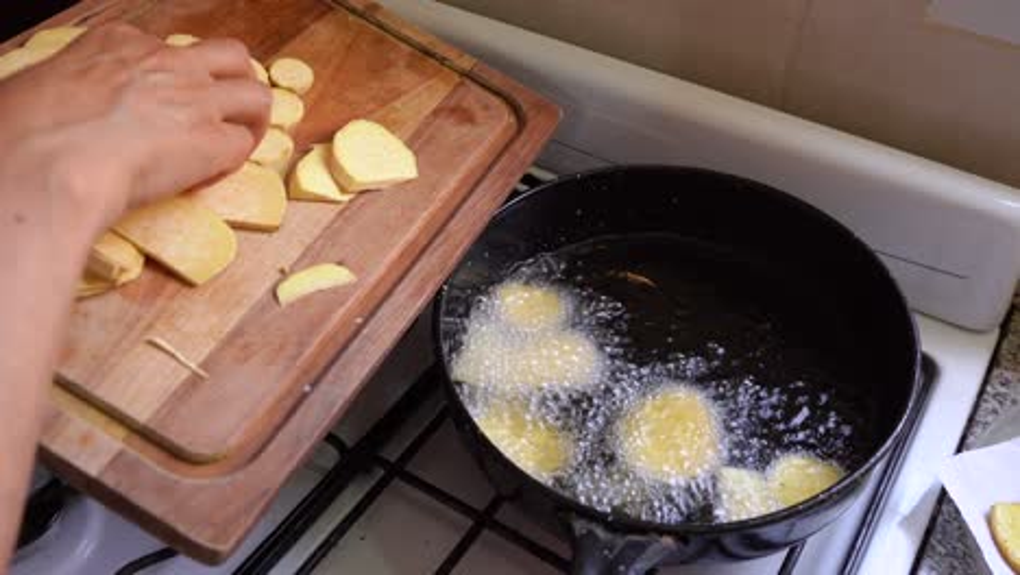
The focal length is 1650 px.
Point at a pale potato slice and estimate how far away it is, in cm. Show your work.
Location: (181, 238)
Edges: (123, 218), (234, 255)
Size in the image = √((234 - 123)² + (255 - 218)²) = 117 px
Actual size ≈ 6.0 cm
Depth = focal length · actual size / size in the image = 1650 · 6.0 / 117 = 84.6 cm
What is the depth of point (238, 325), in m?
0.84
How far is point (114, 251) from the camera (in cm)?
83.2
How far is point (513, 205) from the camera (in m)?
0.93
